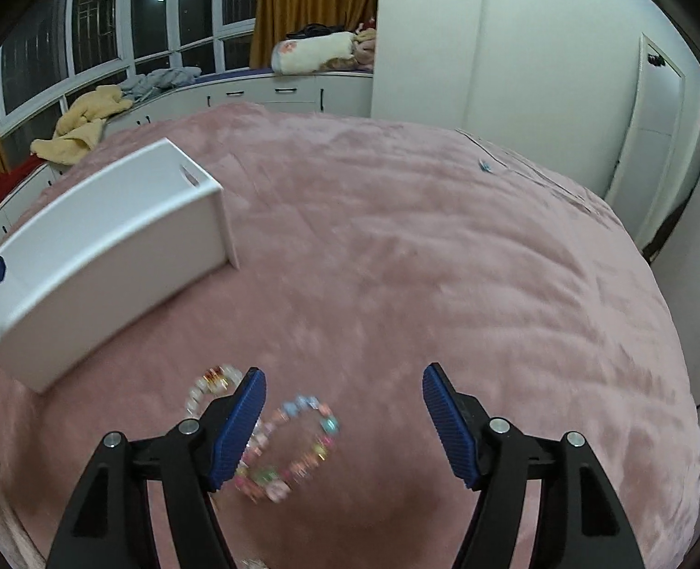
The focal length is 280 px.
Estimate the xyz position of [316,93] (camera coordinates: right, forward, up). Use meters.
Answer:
(-0.177, 1.291, 1.047)

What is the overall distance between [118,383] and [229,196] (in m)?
0.279

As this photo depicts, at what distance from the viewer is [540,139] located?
90.7 cm

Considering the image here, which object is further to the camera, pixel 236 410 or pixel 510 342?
pixel 510 342

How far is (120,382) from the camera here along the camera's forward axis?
0.178m

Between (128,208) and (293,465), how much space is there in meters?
0.352

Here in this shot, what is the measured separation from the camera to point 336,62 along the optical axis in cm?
112.2

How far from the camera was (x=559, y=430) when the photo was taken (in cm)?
16.2

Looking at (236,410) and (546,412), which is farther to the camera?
(546,412)

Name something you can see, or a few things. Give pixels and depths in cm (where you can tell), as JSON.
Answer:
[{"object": "clear bracelet", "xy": [211, 385]}, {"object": "small trinket", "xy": [484, 166], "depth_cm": 43.6}, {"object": "white box", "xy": [115, 275], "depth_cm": 17.4}, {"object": "colourful bracelet", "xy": [294, 449]}]

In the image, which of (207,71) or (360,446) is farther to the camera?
(207,71)

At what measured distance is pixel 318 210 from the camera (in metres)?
0.342

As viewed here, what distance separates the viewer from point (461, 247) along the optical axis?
1.013ft

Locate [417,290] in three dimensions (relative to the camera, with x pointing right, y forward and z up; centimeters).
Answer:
(6.5, 26.7, -0.5)

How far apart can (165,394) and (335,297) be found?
173 mm

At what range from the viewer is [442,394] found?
3.56 inches

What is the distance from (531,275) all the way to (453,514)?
0.263 m

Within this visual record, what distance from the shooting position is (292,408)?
190 mm
